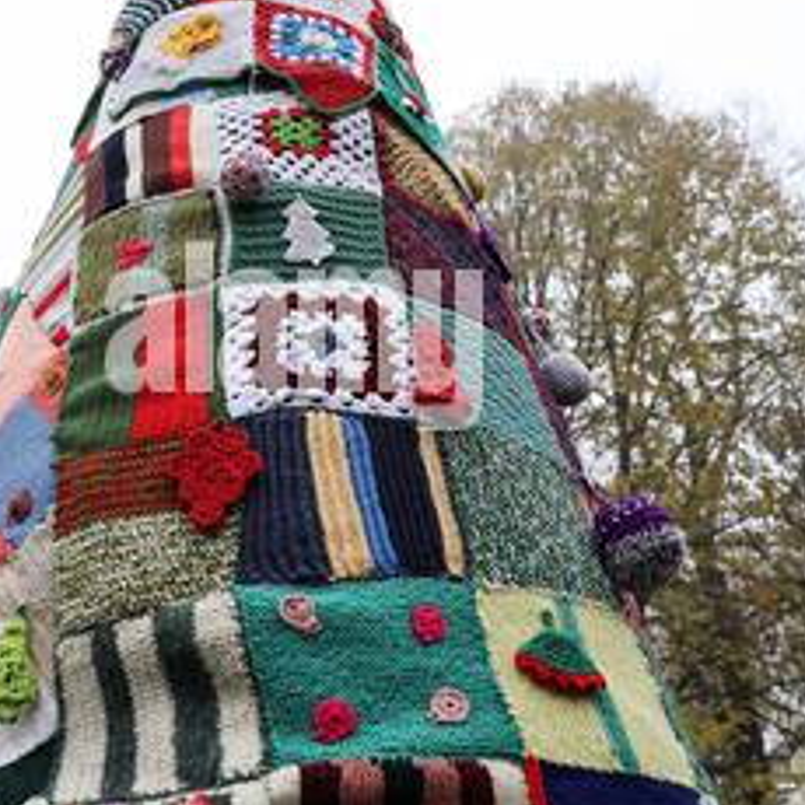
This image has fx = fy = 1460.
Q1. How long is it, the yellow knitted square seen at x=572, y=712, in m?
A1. Around 0.253 m, longest side.

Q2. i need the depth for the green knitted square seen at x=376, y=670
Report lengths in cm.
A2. Estimated at 125.0 cm.

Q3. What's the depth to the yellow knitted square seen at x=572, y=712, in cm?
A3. The camera is 127.2 cm from the yellow knitted square seen at x=572, y=712.

